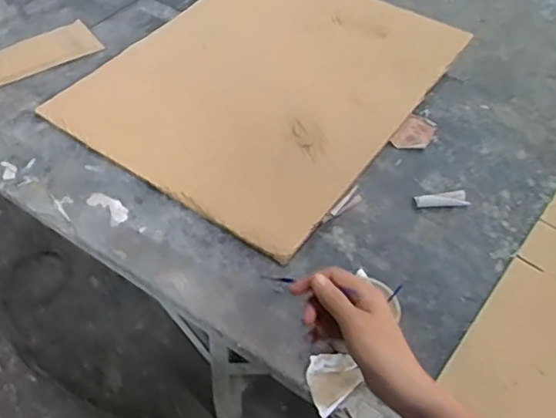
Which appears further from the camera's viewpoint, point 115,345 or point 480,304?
point 115,345

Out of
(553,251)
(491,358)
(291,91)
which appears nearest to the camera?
(491,358)

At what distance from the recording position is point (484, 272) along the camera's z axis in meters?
1.118

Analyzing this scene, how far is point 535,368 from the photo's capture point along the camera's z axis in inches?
38.76

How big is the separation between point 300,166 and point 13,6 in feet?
3.311

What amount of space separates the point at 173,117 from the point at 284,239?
458 millimetres

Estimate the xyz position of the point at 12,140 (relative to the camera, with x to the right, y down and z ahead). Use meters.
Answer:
(-0.611, -0.157, 1.301)

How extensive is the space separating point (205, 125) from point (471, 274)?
69.6 cm

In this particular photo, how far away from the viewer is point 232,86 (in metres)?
1.494

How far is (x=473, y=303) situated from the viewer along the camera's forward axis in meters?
1.073

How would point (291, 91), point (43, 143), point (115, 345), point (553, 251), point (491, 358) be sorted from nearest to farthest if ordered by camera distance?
point (491, 358), point (553, 251), point (43, 143), point (291, 91), point (115, 345)

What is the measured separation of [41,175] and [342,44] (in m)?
0.868

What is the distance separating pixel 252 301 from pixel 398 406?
0.572m

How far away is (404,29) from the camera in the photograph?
1.581m

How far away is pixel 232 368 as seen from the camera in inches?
44.72

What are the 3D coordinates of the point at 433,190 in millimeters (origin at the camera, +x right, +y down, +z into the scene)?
(342, -40, 1244)

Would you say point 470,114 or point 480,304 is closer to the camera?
point 480,304

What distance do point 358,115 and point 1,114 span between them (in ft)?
2.807

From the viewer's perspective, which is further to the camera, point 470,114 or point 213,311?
point 470,114

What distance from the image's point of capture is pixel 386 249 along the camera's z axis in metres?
1.154

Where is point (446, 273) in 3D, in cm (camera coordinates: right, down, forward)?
(33.2, 12.7, 111.4)

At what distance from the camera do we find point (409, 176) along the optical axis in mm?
1263

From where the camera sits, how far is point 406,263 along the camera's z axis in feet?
3.701
